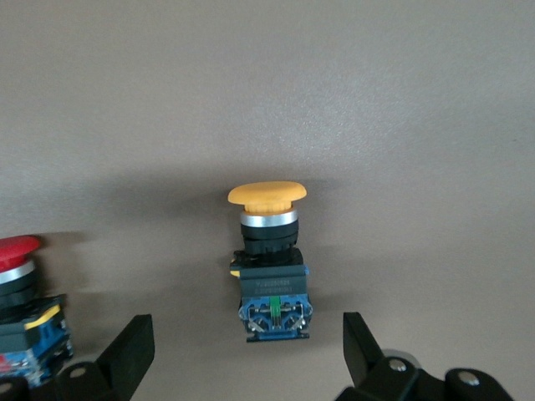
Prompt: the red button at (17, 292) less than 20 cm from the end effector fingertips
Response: Yes.

